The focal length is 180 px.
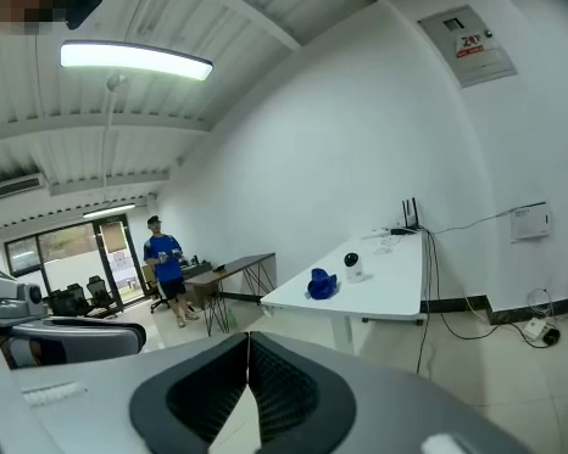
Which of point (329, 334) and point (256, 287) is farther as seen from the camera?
point (256, 287)

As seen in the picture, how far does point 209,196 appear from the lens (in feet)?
8.817

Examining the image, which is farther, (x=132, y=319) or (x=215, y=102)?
(x=132, y=319)

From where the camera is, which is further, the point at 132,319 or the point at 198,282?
the point at 132,319

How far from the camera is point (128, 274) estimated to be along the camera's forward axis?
11.533ft

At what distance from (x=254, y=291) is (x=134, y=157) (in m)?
2.981

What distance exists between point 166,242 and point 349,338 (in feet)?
7.881

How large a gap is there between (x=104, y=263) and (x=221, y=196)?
3.683 metres

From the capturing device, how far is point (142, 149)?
231.8 centimetres

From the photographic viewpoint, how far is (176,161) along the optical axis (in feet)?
10.266

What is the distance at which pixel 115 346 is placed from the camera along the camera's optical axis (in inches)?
3.36

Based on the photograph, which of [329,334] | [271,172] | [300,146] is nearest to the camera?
[329,334]

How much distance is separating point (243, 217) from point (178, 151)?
1.934 metres

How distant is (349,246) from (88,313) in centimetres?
523.7

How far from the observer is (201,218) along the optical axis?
114.97 inches

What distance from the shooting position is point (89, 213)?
2.476 meters

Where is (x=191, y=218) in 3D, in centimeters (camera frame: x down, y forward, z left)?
(-18.2, 312.2, 168.6)

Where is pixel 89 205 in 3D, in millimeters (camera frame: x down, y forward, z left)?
(-656, 2926, 4535)

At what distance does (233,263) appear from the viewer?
216.6cm

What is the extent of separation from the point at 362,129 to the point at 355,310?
142.0cm

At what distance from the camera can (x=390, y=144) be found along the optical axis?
1289 millimetres

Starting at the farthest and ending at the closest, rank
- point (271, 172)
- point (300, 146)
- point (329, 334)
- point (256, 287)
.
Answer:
point (256, 287) > point (271, 172) > point (300, 146) > point (329, 334)

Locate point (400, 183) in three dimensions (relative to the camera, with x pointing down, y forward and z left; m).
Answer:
(-0.339, 1.312, -0.885)
